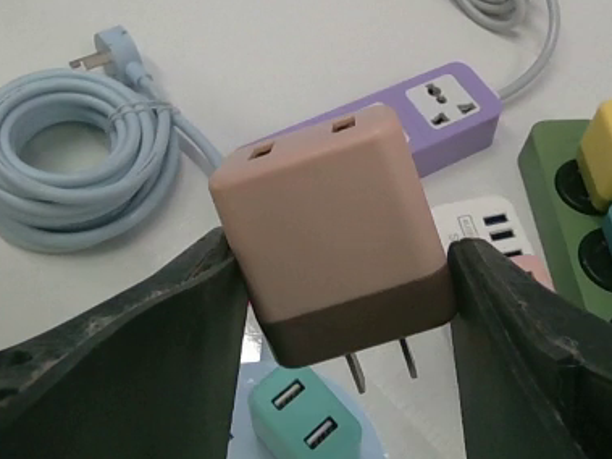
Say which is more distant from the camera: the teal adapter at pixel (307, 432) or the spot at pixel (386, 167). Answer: teal adapter at pixel (307, 432)
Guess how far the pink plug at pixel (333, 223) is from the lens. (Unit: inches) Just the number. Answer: 5
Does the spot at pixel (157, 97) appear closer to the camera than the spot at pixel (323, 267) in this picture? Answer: no
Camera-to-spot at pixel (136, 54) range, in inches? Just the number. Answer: 15
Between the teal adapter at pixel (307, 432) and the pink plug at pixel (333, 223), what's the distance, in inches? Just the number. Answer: 5
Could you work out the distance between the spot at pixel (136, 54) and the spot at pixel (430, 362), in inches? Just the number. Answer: 10
